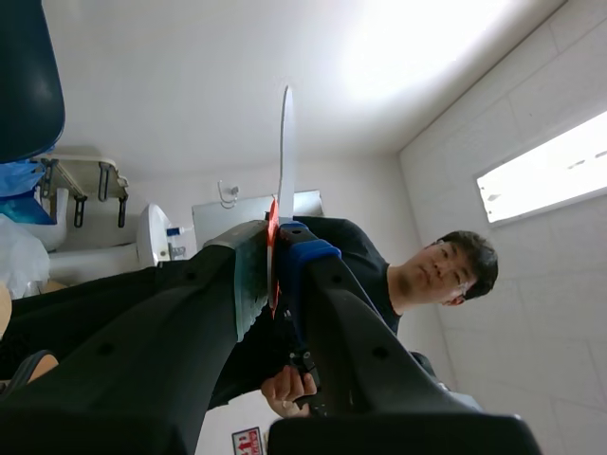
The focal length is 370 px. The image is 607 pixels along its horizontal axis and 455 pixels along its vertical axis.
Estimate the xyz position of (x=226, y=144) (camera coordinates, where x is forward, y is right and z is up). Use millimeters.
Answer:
(2277, -512, 498)

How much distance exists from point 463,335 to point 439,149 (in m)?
1.342

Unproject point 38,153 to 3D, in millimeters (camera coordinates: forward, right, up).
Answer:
(586, -434, 116)

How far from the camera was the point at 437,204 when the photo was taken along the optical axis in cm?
268.3

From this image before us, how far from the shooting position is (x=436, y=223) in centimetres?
273.7

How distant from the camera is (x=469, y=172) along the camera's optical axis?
7.637 feet

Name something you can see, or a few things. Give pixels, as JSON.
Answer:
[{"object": "thin white plate", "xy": [285, 142]}]

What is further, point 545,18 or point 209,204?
point 209,204

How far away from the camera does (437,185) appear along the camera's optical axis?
2.644 m

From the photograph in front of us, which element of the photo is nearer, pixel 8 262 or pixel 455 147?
pixel 8 262

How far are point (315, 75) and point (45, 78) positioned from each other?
4.377 feet

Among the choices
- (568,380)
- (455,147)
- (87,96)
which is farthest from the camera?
(455,147)

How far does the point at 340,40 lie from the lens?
1.523m

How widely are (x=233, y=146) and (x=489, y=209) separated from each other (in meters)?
1.611

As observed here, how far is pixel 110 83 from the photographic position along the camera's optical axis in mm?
1526

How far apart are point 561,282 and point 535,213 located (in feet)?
1.210

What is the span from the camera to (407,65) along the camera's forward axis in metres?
1.794

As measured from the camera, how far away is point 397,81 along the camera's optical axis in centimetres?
193.1
